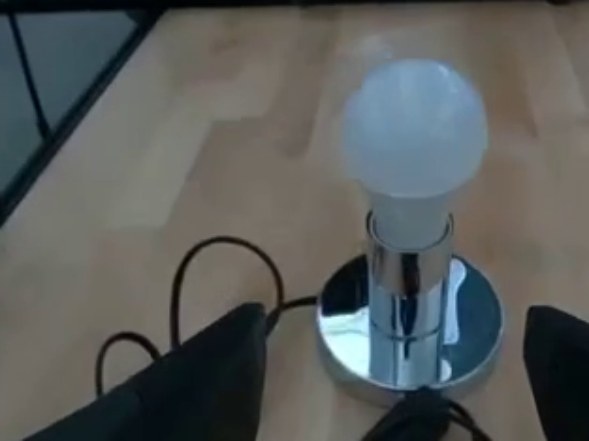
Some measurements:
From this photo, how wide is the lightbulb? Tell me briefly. The span of the lightbulb from edge to edge is 5.3 cm.
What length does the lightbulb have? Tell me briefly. The longest measurement of the lightbulb is around 7.8 cm.
